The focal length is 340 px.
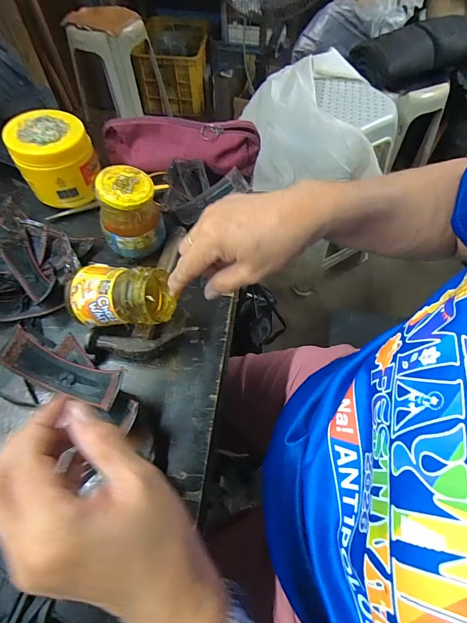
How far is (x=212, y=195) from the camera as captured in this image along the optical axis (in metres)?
0.475

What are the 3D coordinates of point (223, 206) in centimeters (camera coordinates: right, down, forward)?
(-0.7, -8.3, 26.8)

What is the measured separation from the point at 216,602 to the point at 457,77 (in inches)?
62.88

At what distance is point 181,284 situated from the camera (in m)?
0.301

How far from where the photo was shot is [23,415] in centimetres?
32.1

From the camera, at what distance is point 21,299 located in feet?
1.303

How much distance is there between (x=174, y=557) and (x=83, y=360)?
8.79 inches

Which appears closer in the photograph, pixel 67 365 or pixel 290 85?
pixel 67 365

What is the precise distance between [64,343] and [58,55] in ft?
6.903

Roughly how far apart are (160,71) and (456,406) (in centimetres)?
209.9

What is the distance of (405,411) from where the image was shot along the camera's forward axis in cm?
19.5

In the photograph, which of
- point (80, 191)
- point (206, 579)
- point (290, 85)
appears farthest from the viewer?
point (290, 85)

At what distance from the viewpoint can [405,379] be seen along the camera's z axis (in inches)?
8.04

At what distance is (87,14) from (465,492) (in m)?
1.823

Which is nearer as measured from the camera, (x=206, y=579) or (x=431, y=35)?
(x=206, y=579)

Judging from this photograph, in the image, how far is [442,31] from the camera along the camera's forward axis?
0.957 metres

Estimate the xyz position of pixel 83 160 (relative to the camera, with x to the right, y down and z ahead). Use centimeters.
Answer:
(-19.5, -19.7, 45.4)

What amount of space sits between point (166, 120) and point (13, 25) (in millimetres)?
1040

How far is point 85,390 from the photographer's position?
32.3 centimetres

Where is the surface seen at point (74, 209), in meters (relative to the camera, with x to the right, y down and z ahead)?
(-0.220, -0.141, 0.484)

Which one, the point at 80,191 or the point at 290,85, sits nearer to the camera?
the point at 80,191

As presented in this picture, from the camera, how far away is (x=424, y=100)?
1026 millimetres

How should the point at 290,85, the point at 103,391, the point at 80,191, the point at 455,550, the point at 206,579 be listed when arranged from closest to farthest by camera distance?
1. the point at 455,550
2. the point at 206,579
3. the point at 103,391
4. the point at 80,191
5. the point at 290,85
